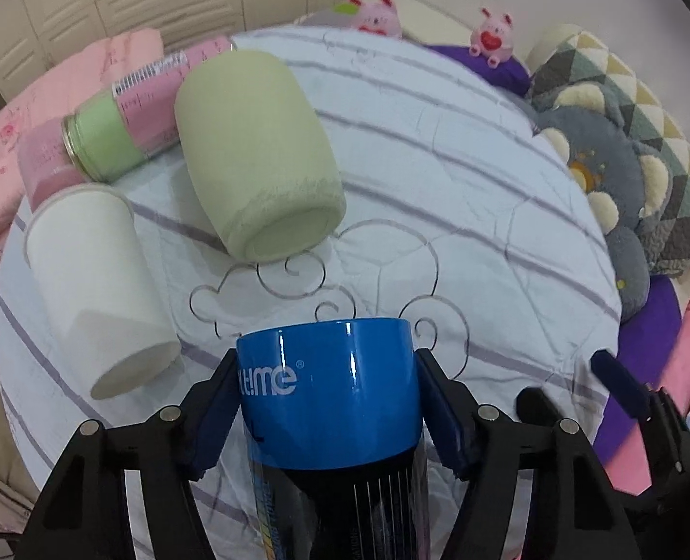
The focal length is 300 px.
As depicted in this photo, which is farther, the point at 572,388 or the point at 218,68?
the point at 572,388

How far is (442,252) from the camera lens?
0.167m

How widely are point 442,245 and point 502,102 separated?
208mm

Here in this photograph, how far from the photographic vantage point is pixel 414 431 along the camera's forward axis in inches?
3.50

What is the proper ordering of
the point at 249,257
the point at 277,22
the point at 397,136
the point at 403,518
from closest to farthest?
the point at 403,518
the point at 249,257
the point at 397,136
the point at 277,22

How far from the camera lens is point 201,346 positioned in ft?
0.445

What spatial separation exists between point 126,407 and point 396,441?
5.41 inches

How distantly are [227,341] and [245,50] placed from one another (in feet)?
0.513

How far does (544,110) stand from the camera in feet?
1.713

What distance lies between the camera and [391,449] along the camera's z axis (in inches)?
3.15

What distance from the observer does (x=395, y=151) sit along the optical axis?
0.192 metres

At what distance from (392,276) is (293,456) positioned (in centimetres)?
10.6

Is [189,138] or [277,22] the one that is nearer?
[189,138]

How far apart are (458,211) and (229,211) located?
5.39 inches

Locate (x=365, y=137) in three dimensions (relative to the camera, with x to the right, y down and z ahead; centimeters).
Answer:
(1.6, -10.0, 19.4)

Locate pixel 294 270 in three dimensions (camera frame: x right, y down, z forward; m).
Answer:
(-0.026, -0.005, 0.155)

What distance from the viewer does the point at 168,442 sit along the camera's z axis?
59mm

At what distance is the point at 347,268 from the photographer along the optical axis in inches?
6.24

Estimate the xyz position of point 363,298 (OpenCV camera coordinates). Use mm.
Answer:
(9, 10, 153)

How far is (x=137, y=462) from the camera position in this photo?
0.185ft

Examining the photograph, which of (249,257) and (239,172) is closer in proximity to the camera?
(239,172)

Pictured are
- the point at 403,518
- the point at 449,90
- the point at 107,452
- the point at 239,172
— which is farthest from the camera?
the point at 449,90

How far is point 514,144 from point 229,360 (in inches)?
10.47
